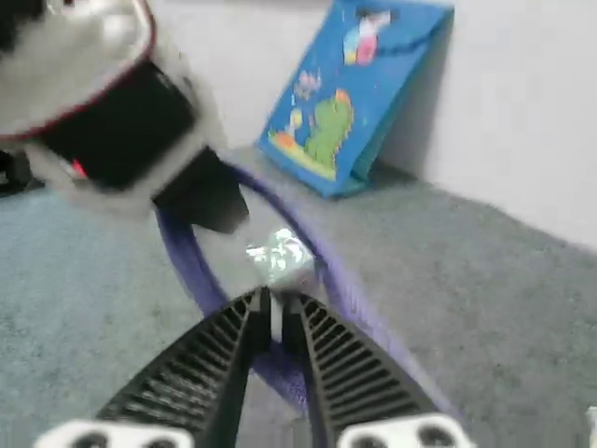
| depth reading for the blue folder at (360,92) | 524 mm |
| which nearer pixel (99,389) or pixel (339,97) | pixel (99,389) |
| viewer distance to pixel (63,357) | 309 mm |
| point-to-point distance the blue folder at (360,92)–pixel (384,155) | 132 mm |
